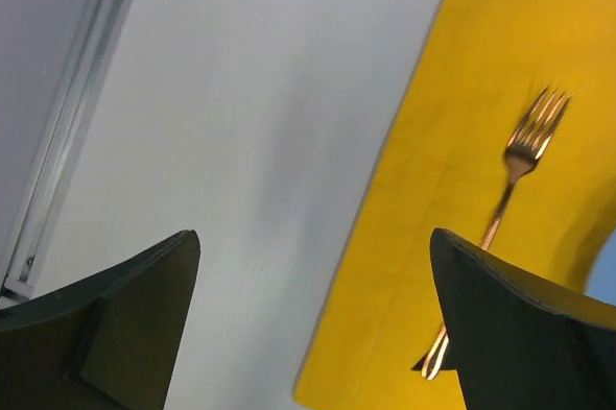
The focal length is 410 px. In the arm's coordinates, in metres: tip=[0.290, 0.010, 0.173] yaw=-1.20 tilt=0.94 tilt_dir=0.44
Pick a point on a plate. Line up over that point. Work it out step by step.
Plate: at (612, 284)
Spot straight below the gripper: (337, 228)
Gap right in the image ≈ 0.177 m
Gap up in the image ≈ -0.037 m
Image right, in the arm's axes = (cos(yaw), sin(yaw)) = (cos(-1.20), sin(-1.20)) = (0.362, -0.932)
Image up, in the arm's axes = (-sin(yaw), cos(yaw)) = (0.932, 0.362)
Move = gap right * image right + gap up * image up = 0.177 * (0.362, -0.932) + (-0.037) * (0.932, 0.362) = (0.030, -0.178) m
Target = tip + move = (0.290, 0.010) + (0.030, -0.178) = (0.320, -0.168) m
Distance to move = sqrt(0.030^2 + (-0.178)^2) = 0.181 m
Lined up before the move (within 0.02 m)? 0.181 >= 0.02, so no
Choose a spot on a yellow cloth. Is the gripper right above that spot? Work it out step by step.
Yellow cloth: at (540, 10)
Spot straight below the gripper: (337, 228)
Gap right in the image ≈ 0.144 m
Gap up in the image ≈ 0.150 m
Image right, in the arm's axes = (cos(yaw), sin(yaw)) = (cos(-1.20), sin(-1.20)) = (0.362, -0.932)
Image up, in the arm's axes = (-sin(yaw), cos(yaw)) = (0.932, 0.362)
Move = gap right * image right + gap up * image up = 0.144 * (0.362, -0.932) + 0.150 * (0.932, 0.362) = (0.192, -0.080) m
Target = tip + move = (0.290, 0.010) + (0.192, -0.080) = (0.482, -0.070) m
Distance to move = sqrt(0.192^2 + (-0.080)^2) = 0.208 m
Lined up (within 0.02 m)? 0.208 >= 0.02, so no
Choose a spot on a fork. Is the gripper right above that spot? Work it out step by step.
Fork: at (530, 138)
Spot straight below the gripper: (337, 228)
Gap right in the image ≈ 0.134 m
Gap up in the image ≈ 0.061 m
Image right, in the arm's axes = (cos(yaw), sin(yaw)) = (cos(-1.20), sin(-1.20)) = (0.362, -0.932)
Image up, in the arm's axes = (-sin(yaw), cos(yaw)) = (0.932, 0.362)
Move = gap right * image right + gap up * image up = 0.134 * (0.362, -0.932) + 0.061 * (0.932, 0.362) = (0.105, -0.103) m
Target = tip + move = (0.290, 0.010) + (0.105, -0.103) = (0.395, -0.093) m
Distance to move = sqrt(0.105^2 + (-0.103)^2) = 0.147 m
Lined up (within 0.02 m)? 0.147 >= 0.02, so no
